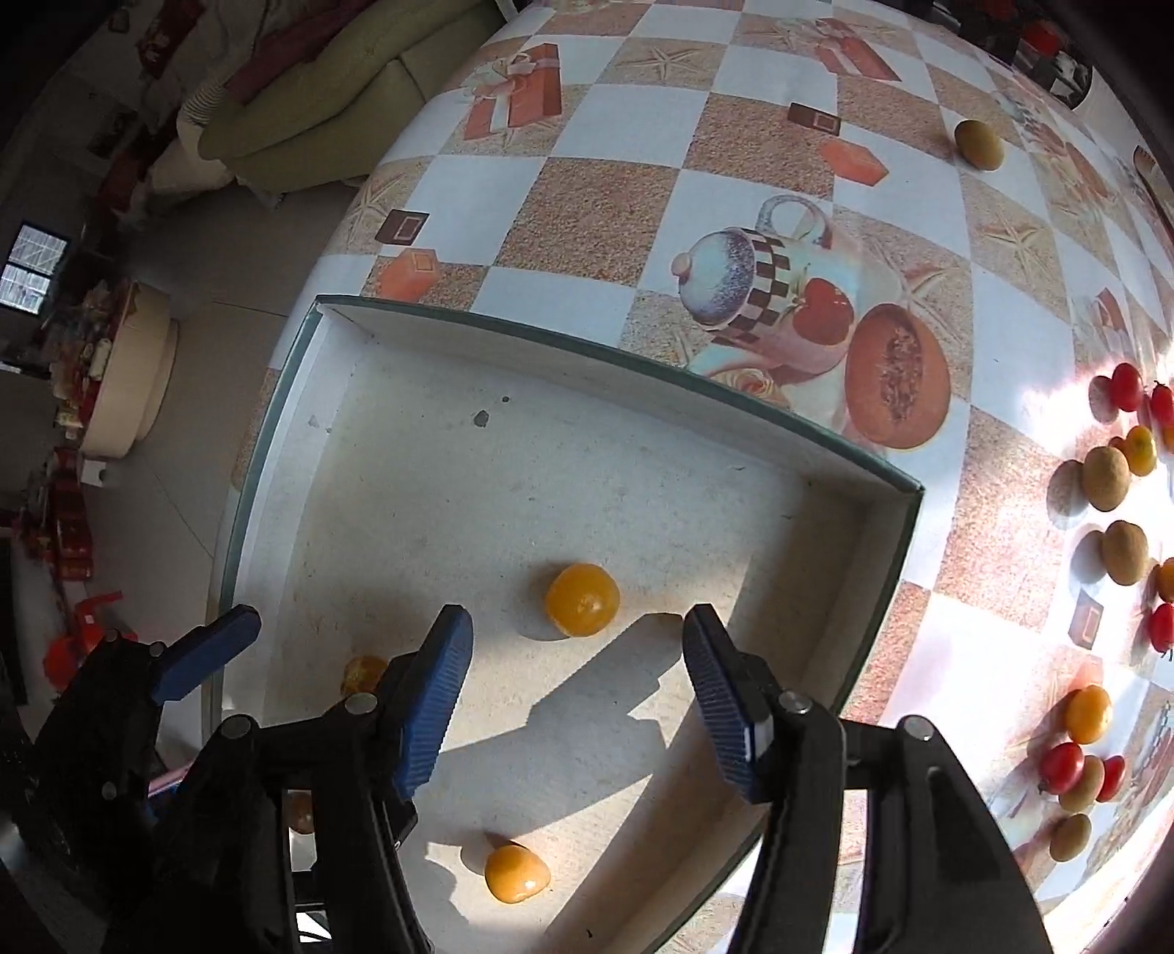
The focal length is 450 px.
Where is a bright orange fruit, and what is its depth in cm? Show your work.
Pixel: (582, 600)
Edges: (556, 627), (609, 574)
Size in the image = √((609 − 556)² + (627 − 574)²) = 75 px
Physical size ≈ 2.1 cm
Distance = focal length × physical size ÷ size in the image = 450 × 2.1 ÷ 75 = 12.6 cm
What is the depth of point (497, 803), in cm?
13.8
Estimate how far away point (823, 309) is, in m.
0.126
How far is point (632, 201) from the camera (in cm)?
14.9
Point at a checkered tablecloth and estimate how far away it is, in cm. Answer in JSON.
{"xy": [588, 199], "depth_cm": 15.4}
